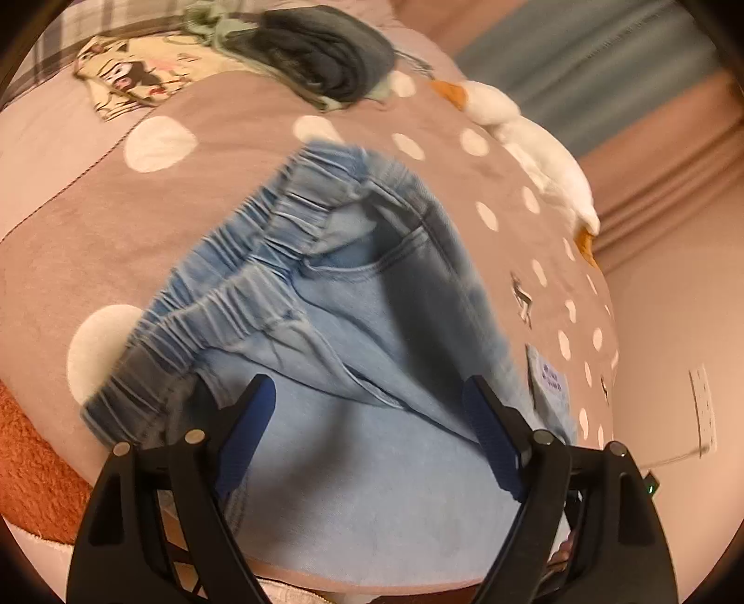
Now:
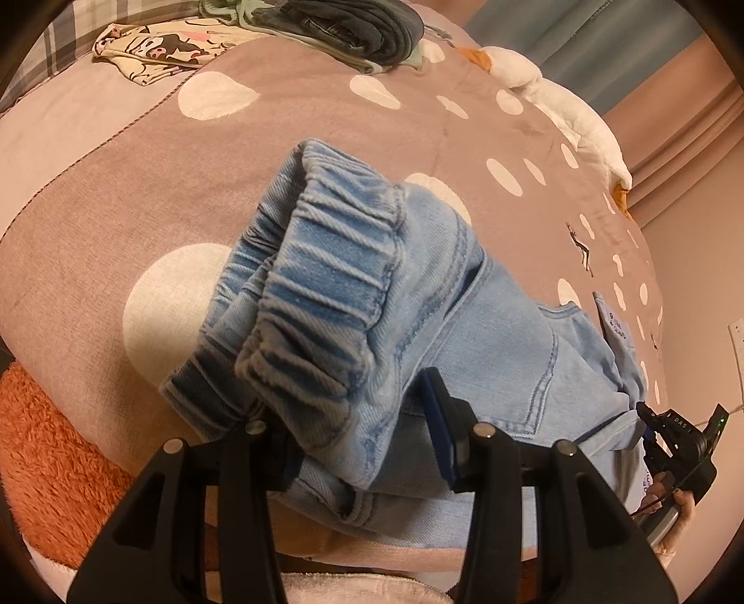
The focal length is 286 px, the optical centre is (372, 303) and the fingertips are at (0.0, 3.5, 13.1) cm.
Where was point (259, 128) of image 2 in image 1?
[187, 185]
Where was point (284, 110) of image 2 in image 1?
[213, 165]
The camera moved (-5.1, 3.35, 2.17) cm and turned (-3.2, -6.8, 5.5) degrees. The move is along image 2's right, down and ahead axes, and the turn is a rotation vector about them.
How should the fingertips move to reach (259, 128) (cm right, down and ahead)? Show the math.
Match in image 1: (187, 185)
Lens distortion: too large to triangulate
Estimated depth ~ 15.4 cm
Right of the camera ~ -7.6 cm
Down from the camera ~ -11.7 cm
From the fingertips = (right, down, depth) - fingertips = (-7.6, -11.7, 15.4) - (0.0, 3.5, 13.1) = (-7.6, -15.2, 2.3) cm
Is that point where the fingertips would close? no
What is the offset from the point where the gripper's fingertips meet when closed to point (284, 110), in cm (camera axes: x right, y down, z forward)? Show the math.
Match in image 1: (213, 165)
Lens distortion: too large to triangulate
Estimated depth ~ 17.3 cm
Right of the camera ~ -6.7 cm
Down from the camera ~ -14.6 cm
From the fingertips = (right, down, depth) - fingertips = (-6.7, -14.6, 17.3) - (0.0, 3.5, 13.1) = (-6.7, -18.1, 4.2) cm
Is that point where the fingertips would close? no
